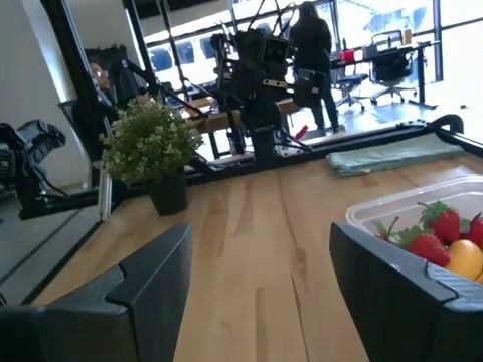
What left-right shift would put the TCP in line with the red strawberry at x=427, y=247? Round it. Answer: Roughly 0.16 m right.
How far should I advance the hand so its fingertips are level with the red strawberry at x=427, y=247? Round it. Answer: Still 0.17 m.
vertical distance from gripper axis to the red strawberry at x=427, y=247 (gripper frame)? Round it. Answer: Shift 0.11 m down to line up.
